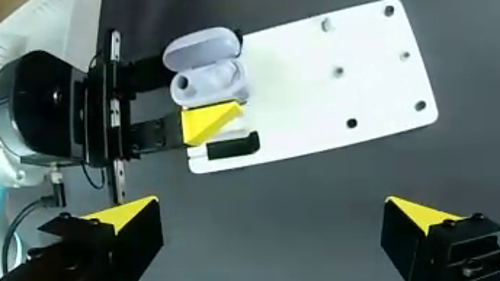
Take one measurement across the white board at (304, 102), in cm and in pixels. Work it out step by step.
Physical size: about 16.0 cm
Opposite edges: (285, 25), (317, 152)
Size in the image = sqrt((317 - 285)^2 + (152 - 25)^2) = 131 px
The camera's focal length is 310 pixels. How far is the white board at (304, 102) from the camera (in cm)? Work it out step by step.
Distance from the camera = focal length * physical size / size in the image = 310 * 16.0 / 131 = 37.9 cm
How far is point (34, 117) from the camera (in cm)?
14.0
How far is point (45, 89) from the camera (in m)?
0.153
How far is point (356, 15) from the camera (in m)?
0.363
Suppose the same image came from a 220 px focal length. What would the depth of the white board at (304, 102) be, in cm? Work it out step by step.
Distance from the camera = focal length * physical size / size in the image = 220 * 16.0 / 131 = 26.9 cm
